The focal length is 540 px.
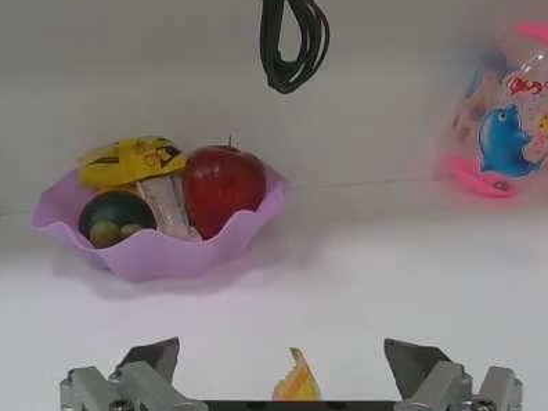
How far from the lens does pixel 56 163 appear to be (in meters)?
0.559

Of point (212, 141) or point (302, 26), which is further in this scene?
point (212, 141)

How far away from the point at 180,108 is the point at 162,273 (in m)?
0.208

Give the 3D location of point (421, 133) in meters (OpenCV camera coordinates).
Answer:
(0.164, -0.080, 0.616)

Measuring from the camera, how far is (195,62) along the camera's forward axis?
0.545 metres

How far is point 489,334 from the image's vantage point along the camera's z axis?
0.362 meters

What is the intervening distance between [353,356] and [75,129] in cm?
36.9

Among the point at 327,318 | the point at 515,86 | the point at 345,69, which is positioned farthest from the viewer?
the point at 345,69

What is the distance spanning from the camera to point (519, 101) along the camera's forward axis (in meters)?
0.525

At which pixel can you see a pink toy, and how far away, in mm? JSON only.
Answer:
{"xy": [521, 110], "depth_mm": 526}

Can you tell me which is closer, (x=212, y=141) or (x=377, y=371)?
(x=377, y=371)

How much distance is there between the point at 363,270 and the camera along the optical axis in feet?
1.462

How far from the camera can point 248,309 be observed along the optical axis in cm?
39.4

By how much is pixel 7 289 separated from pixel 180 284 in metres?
0.139

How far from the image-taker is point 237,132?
0.579m

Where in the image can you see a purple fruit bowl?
[161, 226]

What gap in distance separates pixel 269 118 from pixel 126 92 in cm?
14.8

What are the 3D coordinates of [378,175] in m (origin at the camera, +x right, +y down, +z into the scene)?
(0.119, -0.034, 0.627)

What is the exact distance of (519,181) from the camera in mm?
564
